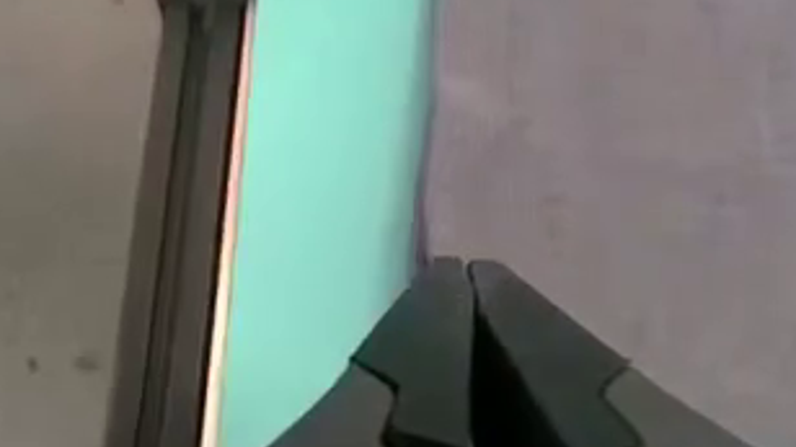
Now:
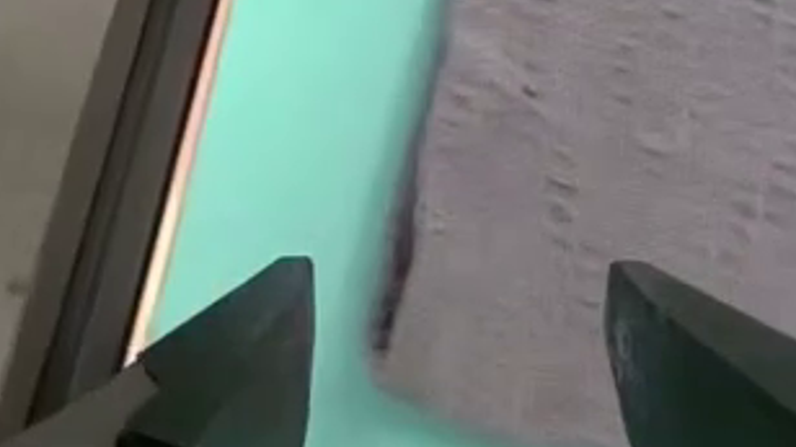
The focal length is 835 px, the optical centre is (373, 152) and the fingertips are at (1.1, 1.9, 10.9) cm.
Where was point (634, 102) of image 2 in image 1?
[608, 116]
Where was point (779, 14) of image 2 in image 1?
[727, 18]
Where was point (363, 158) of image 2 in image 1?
[377, 205]
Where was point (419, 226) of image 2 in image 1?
[431, 255]
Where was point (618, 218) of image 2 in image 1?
[606, 220]
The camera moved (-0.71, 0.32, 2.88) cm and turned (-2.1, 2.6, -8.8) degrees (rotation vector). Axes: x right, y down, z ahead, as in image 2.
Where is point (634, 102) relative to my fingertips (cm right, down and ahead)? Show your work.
In image 1: (608, 116)
Lens distortion: small
Without the rotation = (608, 116) rotated by (2.1, -2.6, 8.8) degrees = (573, 119)
Parallax in x = 573 - 634 = -61 px
Pixels from centre = 573 - 373 = 200 px
Depth = (focal length × move right - pixels from centre × move ahead) / parallax = (835 × (-0.71) - 200 × 2.88) / (-61) = (-592.85 - 576) / (-61) = -1168.85 / (-61) = 19.2 cm
Right of the camera = (x - centre x) × depth / focal length = (634 - 373) × 19.2 / 835 = 6.0 cm
Down from the camera = (y - centre y) × depth / focal length = (102 - 152) × 19.2 / 835 = -1.1 cm
Offset = (right, down, depth) - fingertips = (6.0, -1.1, 19.2) - (1.1, 1.9, 10.9) = (4.9, -3.0, 8.3) cm
If I closed now, would that point be between the fingertips? no
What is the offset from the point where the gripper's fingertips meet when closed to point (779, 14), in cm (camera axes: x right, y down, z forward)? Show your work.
In image 1: (727, 18)
Lens distortion: small
Without the rotation = (727, 18) rotated by (2.1, -2.6, 8.8) degrees = (703, 42)
Parallax in x = 703 - 779 = -76 px
Pixels from centre = 703 - 373 = 330 px
Depth = (focal length × move right - pixels from centre × move ahead) / parallax = (835 × (-0.71) - 330 × 2.88) / (-76) = (-592.85 - 950.4) / (-76) = -1543.25 / (-76) = 20.3 cm
Right of the camera = (x - centre x) × depth / focal length = (779 - 373) × 20.3 / 835 = 9.9 cm
Down from the camera = (y - centre y) × depth / focal length = (14 - 152) × 20.3 / 835 = -3.4 cm
Offset = (right, down, depth) - fingertips = (9.9, -3.4, 20.3) - (1.1, 1.9, 10.9) = (8.8, -5.3, 9.4) cm
If I closed now, would that point be between the fingertips? no
